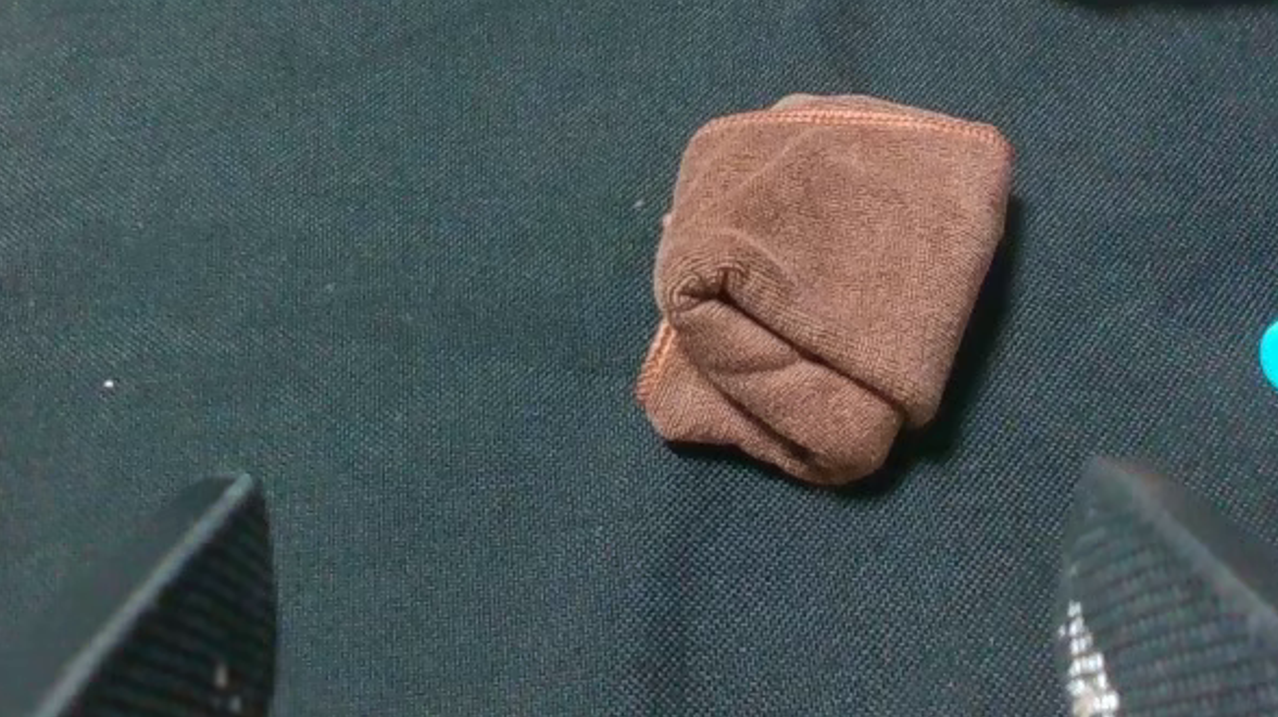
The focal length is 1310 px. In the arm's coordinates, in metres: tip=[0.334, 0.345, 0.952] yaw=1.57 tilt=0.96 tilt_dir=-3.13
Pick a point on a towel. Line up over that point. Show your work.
Towel: pixel (831, 240)
Going straight down, the gripper lands: below the picture
Error right in the picture ≈ 0.052 m
Error up in the picture ≈ 0.154 m
Picture right, in the arm's axes = (cos(yaw), sin(yaw)) = (cos(1.57), sin(1.57)) = (0.001, 1.000)
Picture up, in the arm's axes = (-sin(yaw), cos(yaw)) = (-1.000, 0.001)
Move = error right × picture right + error up × picture up = 0.052 × (0.001, 1.000) + 0.154 × (-1.000, 0.001) = (-0.154, 0.052) m
Goal = tip + move = (0.334, 0.345) + (-0.154, 0.052) = (0.180, 0.397) m
Distance to move = √((-0.154)² + 0.052²) = 0.163 m
Lined up to begin with (within 0.02 m)? 0.163 ≥ 0.02, so no
